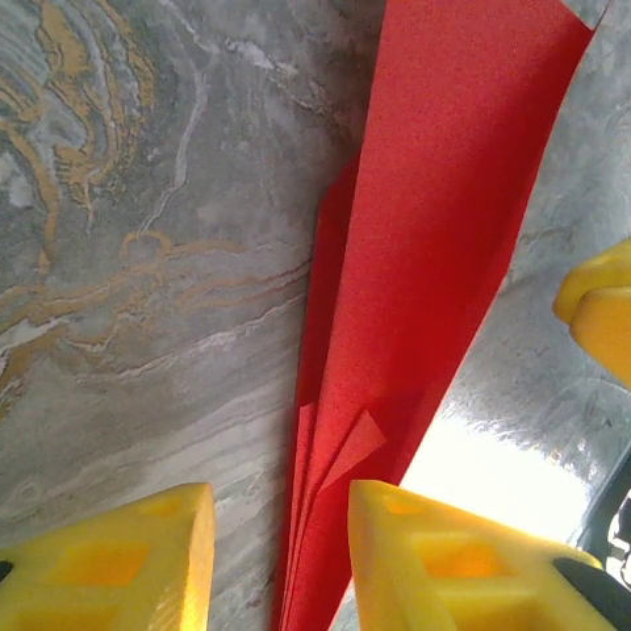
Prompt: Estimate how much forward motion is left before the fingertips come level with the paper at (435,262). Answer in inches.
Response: About 2.5 inches

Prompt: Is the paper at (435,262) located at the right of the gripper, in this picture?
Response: Yep

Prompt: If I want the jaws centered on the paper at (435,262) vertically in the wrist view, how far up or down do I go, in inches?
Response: Up 1.0 inches

